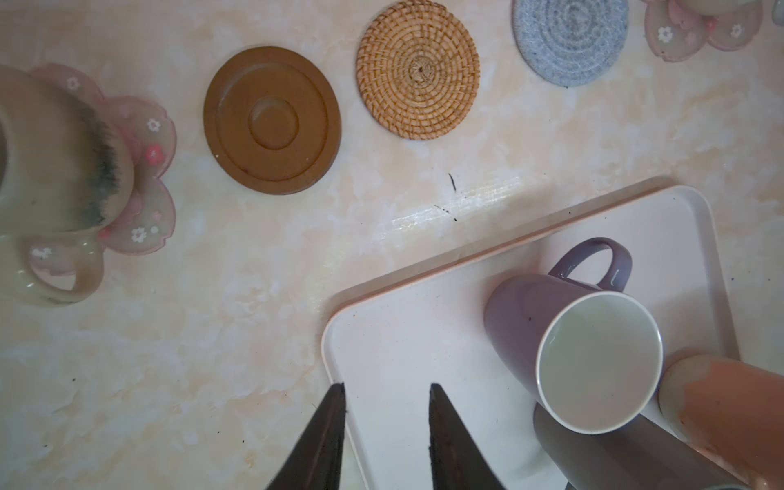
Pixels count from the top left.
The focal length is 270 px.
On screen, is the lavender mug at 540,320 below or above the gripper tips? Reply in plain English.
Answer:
The lavender mug at 540,320 appears above the gripper tips in the 2D image.
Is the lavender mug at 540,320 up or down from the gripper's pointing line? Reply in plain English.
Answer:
To aim directly at the lavender mug at 540,320, the end effector must shift, in its own frame, down.
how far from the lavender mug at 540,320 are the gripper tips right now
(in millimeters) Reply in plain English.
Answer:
From the fingertips, the distance to the lavender mug at 540,320 comes to 131 millimeters.
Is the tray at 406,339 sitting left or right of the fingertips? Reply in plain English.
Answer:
Relative to the end effector, the tray at 406,339 falls on the right.
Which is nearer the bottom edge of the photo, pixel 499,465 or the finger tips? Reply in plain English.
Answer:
Pixel 499,465 is nearer the bottom of the photo than the finger tips.
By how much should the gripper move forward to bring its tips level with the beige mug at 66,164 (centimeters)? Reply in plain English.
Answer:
Measured along the approach axis, the fingertips are short of the beige mug at 66,164 by 9.9 centimeters.
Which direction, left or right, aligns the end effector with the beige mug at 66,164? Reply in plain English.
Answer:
In this image, the beige mug at 66,164 sits on the gripper's left.
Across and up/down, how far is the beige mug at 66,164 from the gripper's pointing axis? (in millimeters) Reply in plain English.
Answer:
The sideways and vertical offset from the gripper's axis to the beige mug at 66,164 is 181 millimeters to the left and 54 millimeters up.
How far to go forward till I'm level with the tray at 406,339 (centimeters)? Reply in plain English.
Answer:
Along where the gripper points, the separation between its tips and the tray at 406,339 is 12.5 centimeters.
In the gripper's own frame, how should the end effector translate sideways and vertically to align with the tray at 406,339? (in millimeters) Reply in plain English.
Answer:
Aligning the claw with the tray at 406,339 in the gripper frame takes 22 millimeters to the right and 101 millimeters down.
